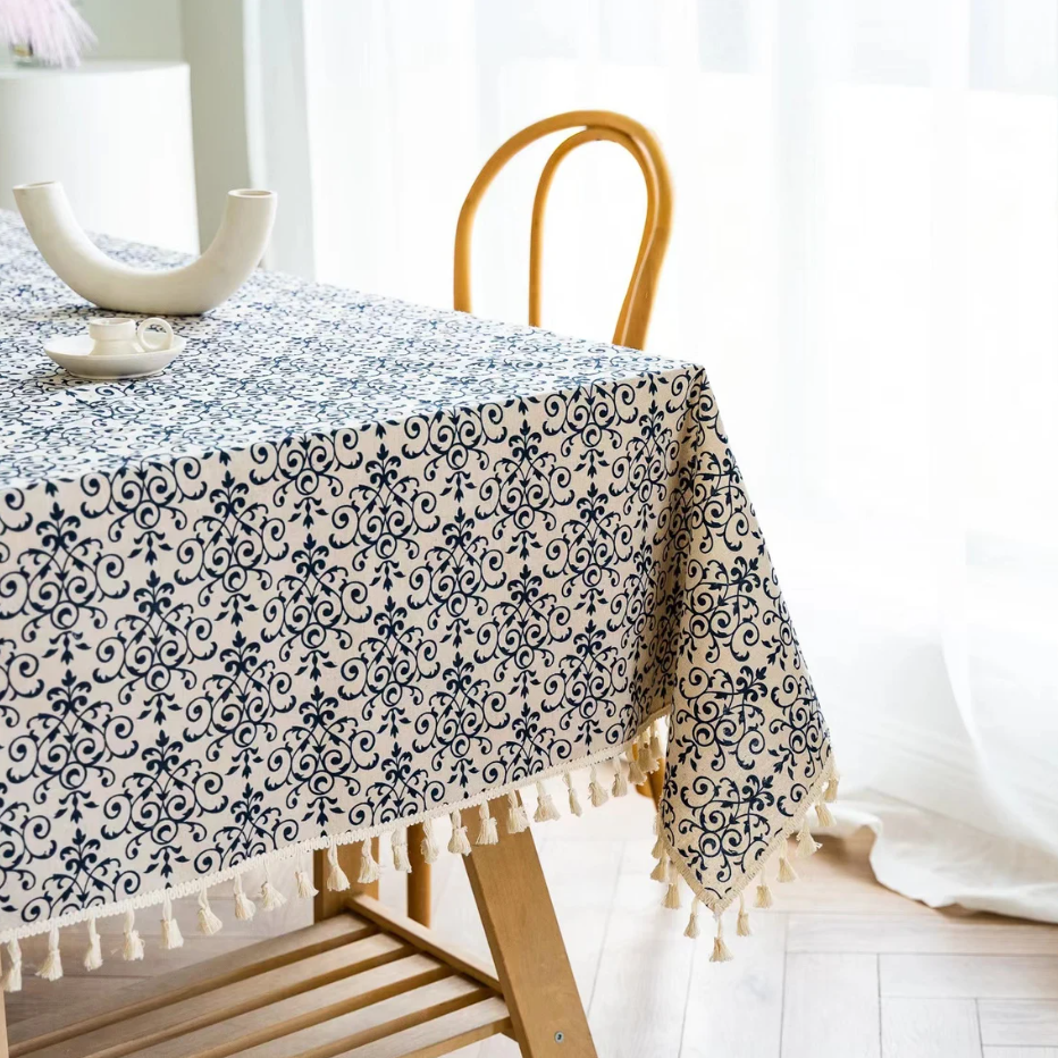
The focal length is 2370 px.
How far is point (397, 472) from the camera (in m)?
1.759
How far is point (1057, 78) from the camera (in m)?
2.454
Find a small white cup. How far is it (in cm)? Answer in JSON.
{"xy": [128, 336], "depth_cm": 194.3}
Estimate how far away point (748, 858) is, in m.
1.905
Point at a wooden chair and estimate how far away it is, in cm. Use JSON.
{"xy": [629, 309], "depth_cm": 246.2}
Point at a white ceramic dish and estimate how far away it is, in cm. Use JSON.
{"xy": [108, 364], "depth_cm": 190.2}
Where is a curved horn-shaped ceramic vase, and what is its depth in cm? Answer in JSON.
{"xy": [145, 283], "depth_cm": 214.9}
